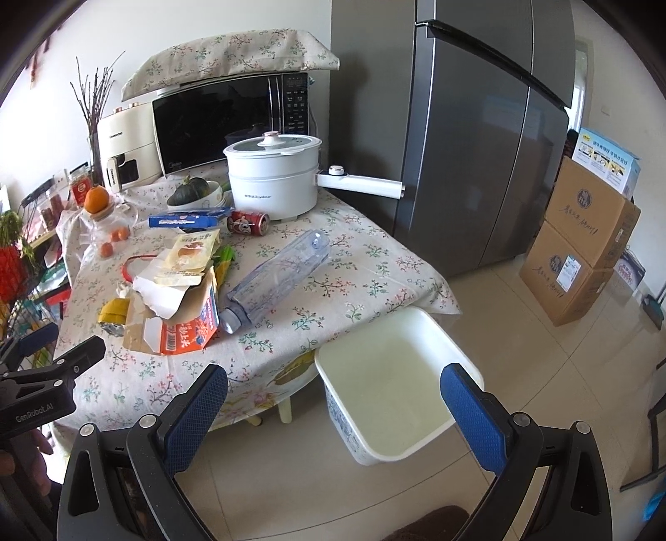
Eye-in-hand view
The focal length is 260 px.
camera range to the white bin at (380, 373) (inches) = 22
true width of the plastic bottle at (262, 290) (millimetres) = 65
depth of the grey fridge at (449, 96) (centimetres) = 40
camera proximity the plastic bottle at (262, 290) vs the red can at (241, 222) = plastic bottle
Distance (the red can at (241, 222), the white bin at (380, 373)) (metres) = 0.45
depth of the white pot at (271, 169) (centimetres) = 48
